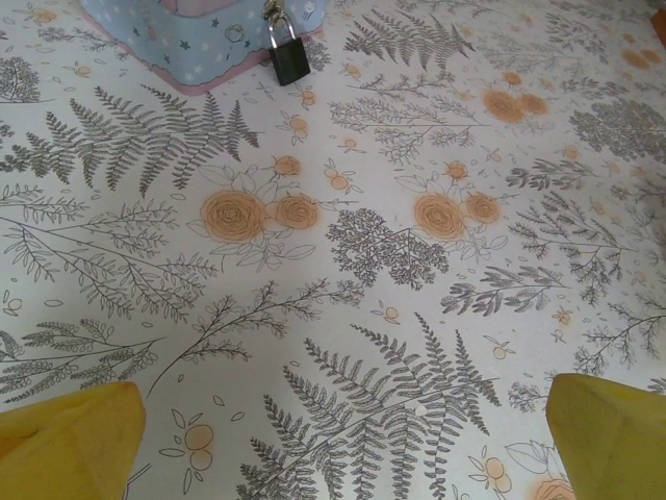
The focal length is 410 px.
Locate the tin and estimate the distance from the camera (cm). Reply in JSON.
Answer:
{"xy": [198, 36], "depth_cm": 26.4}

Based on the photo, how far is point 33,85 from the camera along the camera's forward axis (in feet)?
0.889

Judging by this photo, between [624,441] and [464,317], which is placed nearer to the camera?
[624,441]

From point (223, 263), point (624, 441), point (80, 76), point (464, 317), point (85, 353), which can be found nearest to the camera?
point (624, 441)

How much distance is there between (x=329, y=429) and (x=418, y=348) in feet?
0.235

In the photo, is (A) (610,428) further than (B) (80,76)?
No

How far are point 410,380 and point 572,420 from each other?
5.94 inches

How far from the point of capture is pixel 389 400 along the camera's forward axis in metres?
0.222

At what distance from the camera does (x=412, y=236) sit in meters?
0.285

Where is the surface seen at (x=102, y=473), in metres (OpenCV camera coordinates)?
(-0.047, 0.045, 0.081)

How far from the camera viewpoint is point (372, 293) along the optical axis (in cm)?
25.4

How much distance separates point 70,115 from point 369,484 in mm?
290

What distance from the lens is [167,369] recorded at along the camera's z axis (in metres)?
0.203

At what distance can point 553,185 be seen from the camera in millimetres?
352

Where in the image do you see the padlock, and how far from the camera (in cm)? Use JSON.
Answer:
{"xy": [290, 57], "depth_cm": 32.1}

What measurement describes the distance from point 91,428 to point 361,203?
231 mm

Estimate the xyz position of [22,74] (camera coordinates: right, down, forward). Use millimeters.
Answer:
(-214, -120, 273)

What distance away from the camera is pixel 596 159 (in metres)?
0.389

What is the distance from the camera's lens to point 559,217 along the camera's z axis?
33.3 cm
